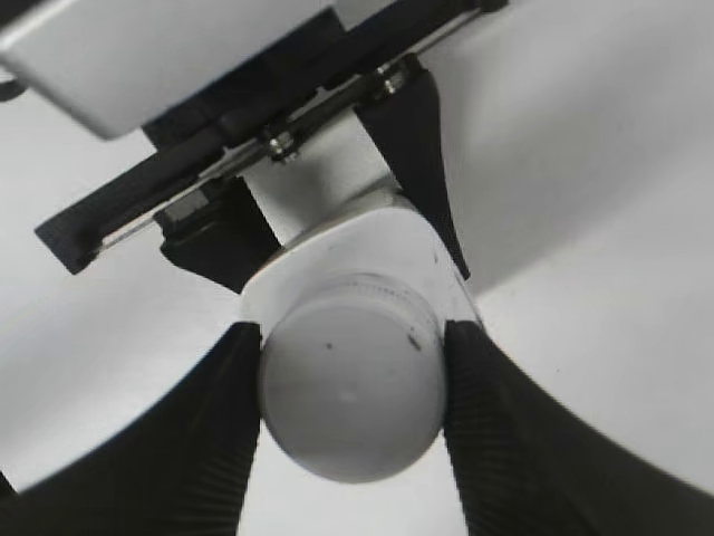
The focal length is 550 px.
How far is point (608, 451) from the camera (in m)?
0.07
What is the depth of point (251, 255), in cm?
16.1
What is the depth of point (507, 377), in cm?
9.2
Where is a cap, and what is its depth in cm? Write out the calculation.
Pixel: (351, 385)
Edge pixels: (260, 379), (444, 379)
Apparent size = 444 - 260 = 184 px
Actual size ≈ 3.6 cm
Depth = focal length * actual size / apparent size = 550 * 3.6 / 184 = 10.8 cm
